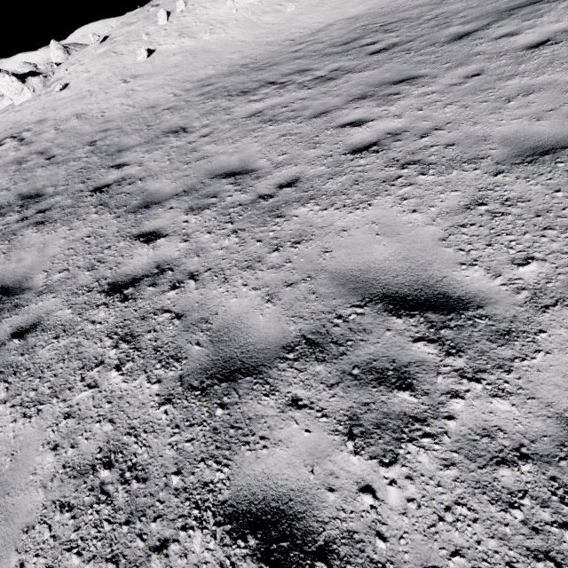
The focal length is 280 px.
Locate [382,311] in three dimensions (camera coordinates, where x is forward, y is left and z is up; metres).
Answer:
(2.49, -0.86, -0.24)

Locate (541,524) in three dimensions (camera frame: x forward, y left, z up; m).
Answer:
(1.43, -1.30, -1.21)

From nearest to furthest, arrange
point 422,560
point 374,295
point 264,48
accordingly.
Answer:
point 422,560 → point 374,295 → point 264,48

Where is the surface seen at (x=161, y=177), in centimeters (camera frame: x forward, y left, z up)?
(606, 260, 226)

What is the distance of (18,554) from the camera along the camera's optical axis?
1.96 m

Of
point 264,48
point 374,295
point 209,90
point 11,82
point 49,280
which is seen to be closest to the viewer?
point 374,295

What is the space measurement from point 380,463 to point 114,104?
15.1 metres

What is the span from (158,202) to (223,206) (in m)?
1.54

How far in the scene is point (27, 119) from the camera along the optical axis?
45.6 feet

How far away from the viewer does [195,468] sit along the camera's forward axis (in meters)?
2.03

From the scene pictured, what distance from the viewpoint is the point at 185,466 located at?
2.06 meters

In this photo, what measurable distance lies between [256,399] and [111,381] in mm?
1545

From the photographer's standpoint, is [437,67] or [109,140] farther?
[109,140]

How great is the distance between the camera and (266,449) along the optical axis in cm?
199

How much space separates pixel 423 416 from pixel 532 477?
0.57m

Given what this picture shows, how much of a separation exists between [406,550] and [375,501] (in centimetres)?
24

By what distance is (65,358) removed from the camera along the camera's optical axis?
3133 millimetres

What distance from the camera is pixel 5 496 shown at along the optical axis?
226 centimetres

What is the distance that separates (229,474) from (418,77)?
7.47m

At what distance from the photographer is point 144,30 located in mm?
16547

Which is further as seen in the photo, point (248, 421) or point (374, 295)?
point (374, 295)

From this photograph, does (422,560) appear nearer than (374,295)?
Yes

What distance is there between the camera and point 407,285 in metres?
2.58
